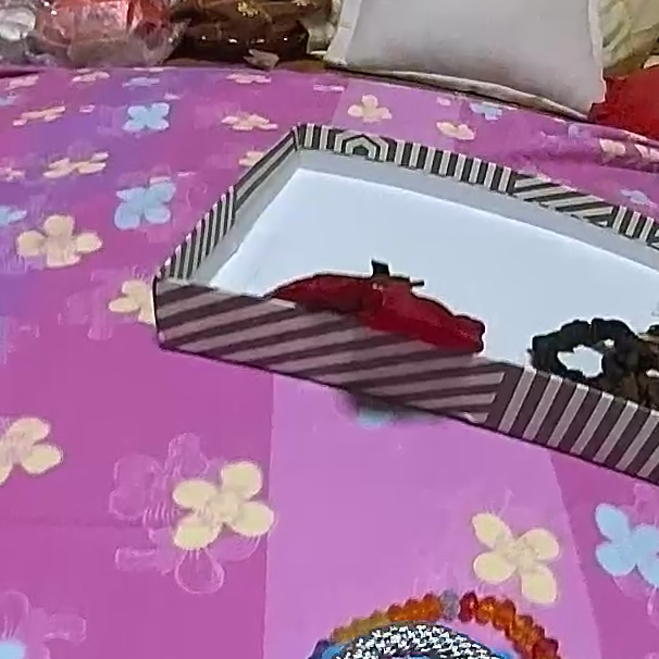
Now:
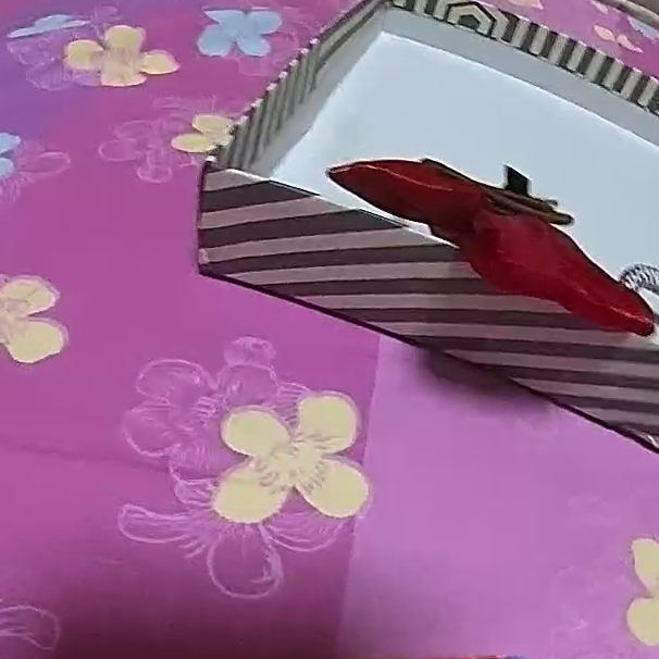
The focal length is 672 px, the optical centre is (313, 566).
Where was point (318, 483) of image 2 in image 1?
[239, 518]
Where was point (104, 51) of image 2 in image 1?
[46, 239]
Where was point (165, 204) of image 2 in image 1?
[118, 348]
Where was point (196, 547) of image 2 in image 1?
[166, 567]
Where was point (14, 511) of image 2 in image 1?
[46, 563]
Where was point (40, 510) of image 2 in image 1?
[63, 560]
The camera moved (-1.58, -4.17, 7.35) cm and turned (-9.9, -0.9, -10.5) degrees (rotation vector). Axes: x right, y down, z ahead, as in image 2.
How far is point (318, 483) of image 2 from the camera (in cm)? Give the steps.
In image 1: (239, 518)
Lens distortion: small
With the camera's turn undone = (239, 518) rotated by (9.9, 0.9, 10.5) degrees = (269, 387)
Disparity in y = 387 - 483 = -96 px
Pixels from centre = 387 - 566 = -179 px
Depth = (focal length * move down - pixels from centre * move ahead) / disparity = (672 * (-4.17) - (-179) * 7.35) / (-96) = (-2802.24 - (-1315.65)) / (-96) = -1486.59 / (-96) = 15.5 cm
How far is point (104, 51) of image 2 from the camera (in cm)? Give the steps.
In image 1: (46, 239)
Lens distortion: too large to triangulate
Estimated depth: about 20.9 cm
